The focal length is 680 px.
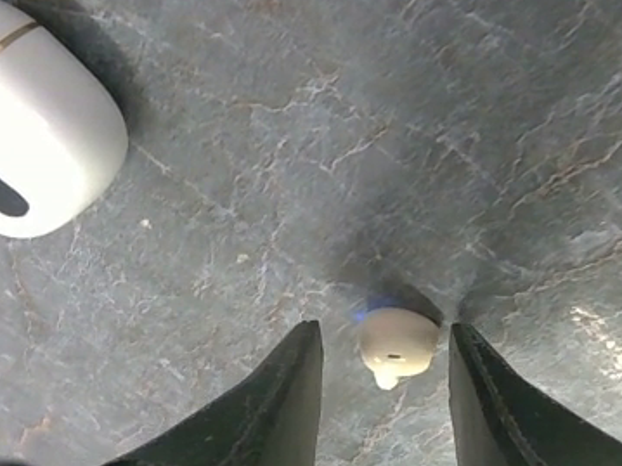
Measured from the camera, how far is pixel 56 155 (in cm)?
13.3

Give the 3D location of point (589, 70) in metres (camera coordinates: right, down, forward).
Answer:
(0.042, -0.024, 0.097)

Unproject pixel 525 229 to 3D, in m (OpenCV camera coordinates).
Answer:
(0.040, -0.001, 0.122)

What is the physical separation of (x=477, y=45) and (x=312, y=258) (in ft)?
0.222

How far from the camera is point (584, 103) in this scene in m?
0.101

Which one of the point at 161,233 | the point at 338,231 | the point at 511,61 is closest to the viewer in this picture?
the point at 511,61

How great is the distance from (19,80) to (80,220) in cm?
6.3

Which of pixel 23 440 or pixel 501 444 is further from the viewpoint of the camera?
pixel 23 440

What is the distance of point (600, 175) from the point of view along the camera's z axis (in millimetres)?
108

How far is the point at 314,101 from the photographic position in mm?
124

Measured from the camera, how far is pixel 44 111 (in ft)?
0.423

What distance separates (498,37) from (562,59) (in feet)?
0.033

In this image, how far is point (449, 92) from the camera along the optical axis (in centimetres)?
11.0

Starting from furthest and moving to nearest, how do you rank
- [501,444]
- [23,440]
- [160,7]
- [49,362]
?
[23,440] > [49,362] > [160,7] > [501,444]

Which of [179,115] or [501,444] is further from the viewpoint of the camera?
[179,115]

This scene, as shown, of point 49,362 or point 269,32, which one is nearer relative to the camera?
point 269,32

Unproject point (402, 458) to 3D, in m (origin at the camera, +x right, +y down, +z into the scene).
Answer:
(0.028, 0.068, 0.201)

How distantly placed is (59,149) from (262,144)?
37mm

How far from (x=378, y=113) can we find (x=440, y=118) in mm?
11

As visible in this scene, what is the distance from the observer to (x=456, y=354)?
0.404ft

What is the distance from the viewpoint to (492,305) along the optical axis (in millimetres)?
140

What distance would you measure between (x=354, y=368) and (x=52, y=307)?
0.347 feet

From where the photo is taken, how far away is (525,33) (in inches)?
3.84
